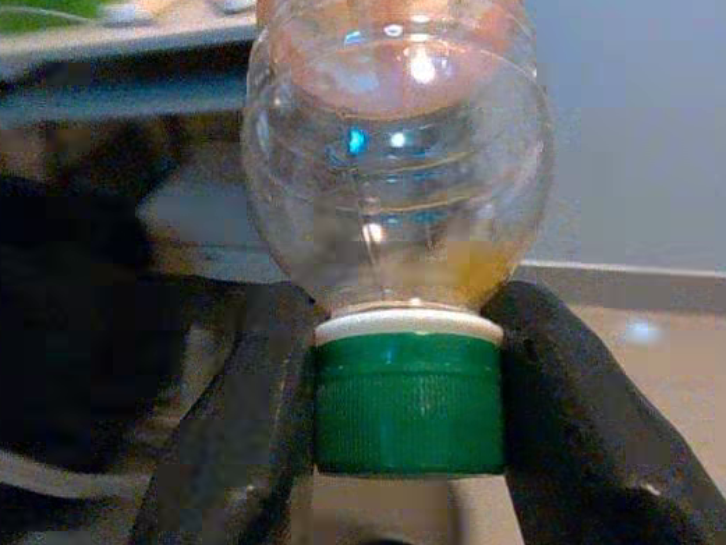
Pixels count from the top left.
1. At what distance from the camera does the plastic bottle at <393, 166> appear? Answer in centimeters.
8.7 centimeters
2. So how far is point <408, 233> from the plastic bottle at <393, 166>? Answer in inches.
0.4 inches
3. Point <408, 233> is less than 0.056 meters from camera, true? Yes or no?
no
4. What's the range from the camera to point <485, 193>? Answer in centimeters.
9.0 centimeters
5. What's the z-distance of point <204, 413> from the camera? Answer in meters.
0.064 meters
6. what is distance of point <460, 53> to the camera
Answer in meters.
0.091 meters
